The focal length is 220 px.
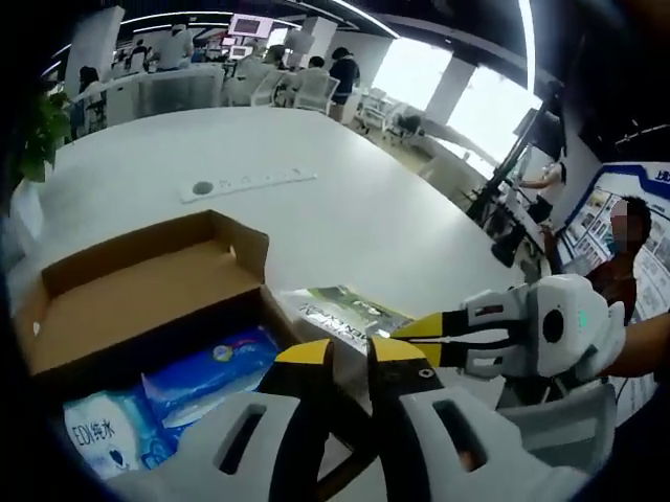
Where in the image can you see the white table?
(345, 199)

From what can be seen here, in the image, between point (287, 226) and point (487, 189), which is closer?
point (287, 226)

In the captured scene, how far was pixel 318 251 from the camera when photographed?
330mm

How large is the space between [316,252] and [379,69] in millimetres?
5881

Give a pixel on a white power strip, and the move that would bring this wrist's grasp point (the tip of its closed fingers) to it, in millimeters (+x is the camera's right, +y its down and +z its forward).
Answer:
[247, 185], offset (-180, -158, 256)

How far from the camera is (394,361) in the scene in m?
0.079

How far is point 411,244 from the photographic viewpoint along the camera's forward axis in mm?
431

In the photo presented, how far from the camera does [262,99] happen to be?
2.037 metres

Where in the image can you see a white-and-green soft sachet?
(340, 315)

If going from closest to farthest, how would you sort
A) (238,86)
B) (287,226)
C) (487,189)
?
1. (287,226)
2. (487,189)
3. (238,86)

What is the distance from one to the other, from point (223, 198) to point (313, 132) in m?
0.504

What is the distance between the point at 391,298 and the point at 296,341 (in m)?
0.201

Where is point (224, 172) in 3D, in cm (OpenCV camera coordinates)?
(-24.2, -14.2, 38.5)

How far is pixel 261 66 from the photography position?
5.257 feet

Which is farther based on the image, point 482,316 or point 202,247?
point 202,247

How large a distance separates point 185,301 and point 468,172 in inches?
88.87

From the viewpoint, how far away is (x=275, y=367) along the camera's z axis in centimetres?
7.8

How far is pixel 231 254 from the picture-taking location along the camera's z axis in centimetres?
20.7

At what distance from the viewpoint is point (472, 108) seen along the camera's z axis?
3450mm

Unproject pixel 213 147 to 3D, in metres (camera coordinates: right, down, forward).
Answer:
(-0.322, -0.231, 0.437)

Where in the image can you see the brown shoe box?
(136, 282)
